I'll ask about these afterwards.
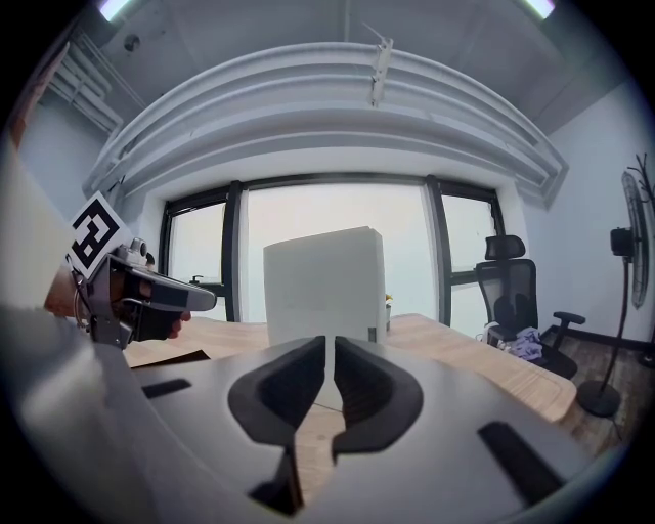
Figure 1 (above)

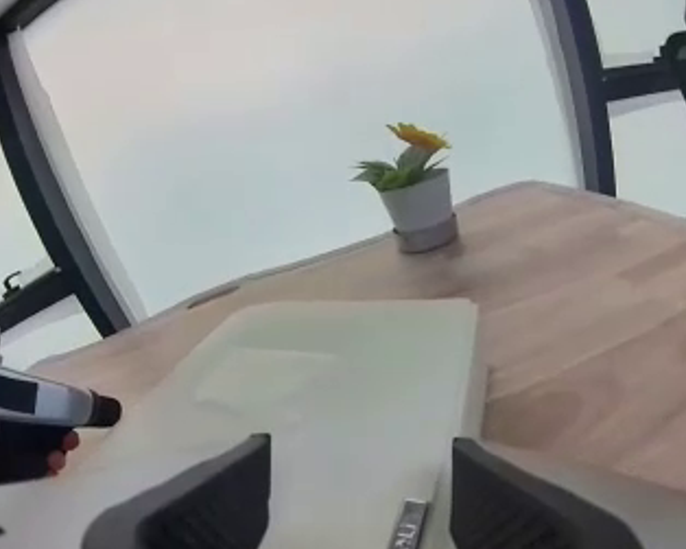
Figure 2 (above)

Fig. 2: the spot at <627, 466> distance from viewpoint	4.7 inches
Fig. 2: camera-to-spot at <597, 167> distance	34.3 inches
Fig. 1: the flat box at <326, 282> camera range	9.3 inches
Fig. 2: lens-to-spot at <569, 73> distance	31.9 inches
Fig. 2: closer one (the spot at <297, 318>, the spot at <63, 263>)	The spot at <297, 318>
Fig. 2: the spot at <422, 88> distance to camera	33.6 inches
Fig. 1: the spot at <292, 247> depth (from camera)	10.7 inches
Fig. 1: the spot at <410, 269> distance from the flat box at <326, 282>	44.9 inches
